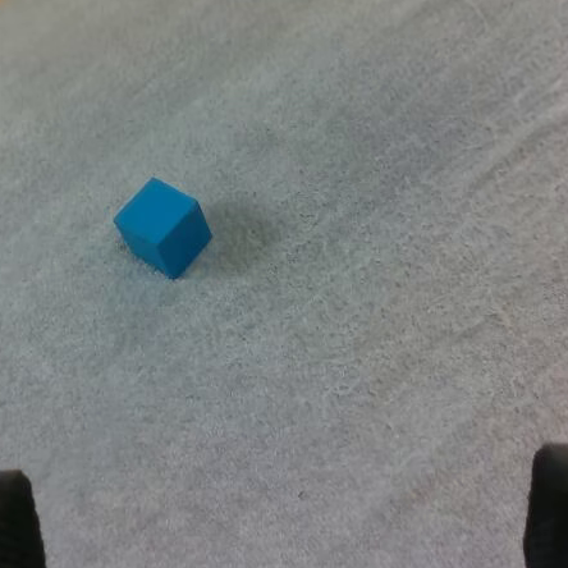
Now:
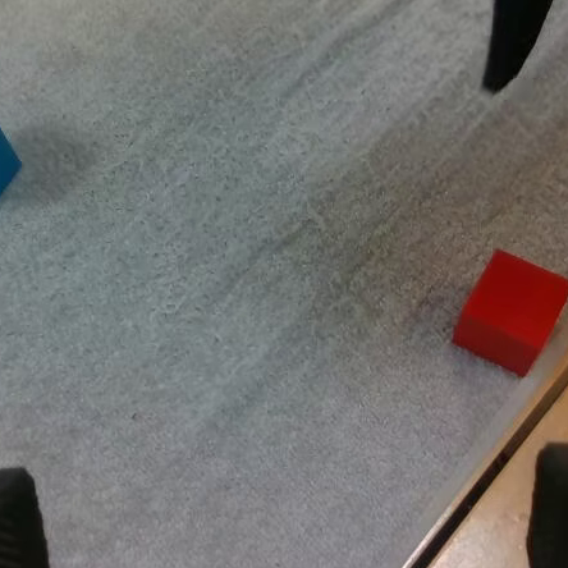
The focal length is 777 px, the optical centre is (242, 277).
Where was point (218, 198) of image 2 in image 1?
[398, 285]
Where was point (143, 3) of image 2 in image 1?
[337, 91]
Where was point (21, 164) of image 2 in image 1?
[212, 236]
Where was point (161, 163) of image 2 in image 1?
[344, 245]
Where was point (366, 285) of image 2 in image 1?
[551, 389]
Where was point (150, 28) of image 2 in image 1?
[342, 115]
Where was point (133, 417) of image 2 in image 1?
[300, 495]
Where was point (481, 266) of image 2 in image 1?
out of view
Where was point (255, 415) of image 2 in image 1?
[424, 510]
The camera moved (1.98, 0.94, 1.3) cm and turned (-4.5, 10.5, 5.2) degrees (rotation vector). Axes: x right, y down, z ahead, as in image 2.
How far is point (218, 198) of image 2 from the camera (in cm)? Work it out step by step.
Match in image 1: (398, 285)
Lens distortion: small
Without the rotation = (398, 285) rotated by (4.5, -10.5, -5.2) degrees = (251, 217)
Shift in x = 251 - 218 = 33 px
Pixels from centre = 251 - 242 = 9 px
Depth = (focal length * move right - pixels from centre * move ahead) / shift = (777 * 1.98 - 9 * 1.3) / 33 = (1538.46 - 11.7) / 33 = 1526.76 / 33 = 46.3 cm
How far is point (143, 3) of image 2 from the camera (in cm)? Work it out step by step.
Match in image 1: (337, 91)
Lens distortion: small
Without the rotation = (337, 91) rotated by (4.5, -10.5, -5.2) degrees = (174, 24)
Shift in x = 174 - 143 = 31 px
Pixels from centre = 174 - 242 = -68 px
Depth = (focal length * move right - pixels from centre * move ahead) / shift = (777 * 1.98 - (-68) * 1.3) / 31 = (1538.46 - (-88.4)) / 31 = 1626.86 / 31 = 52.5 cm
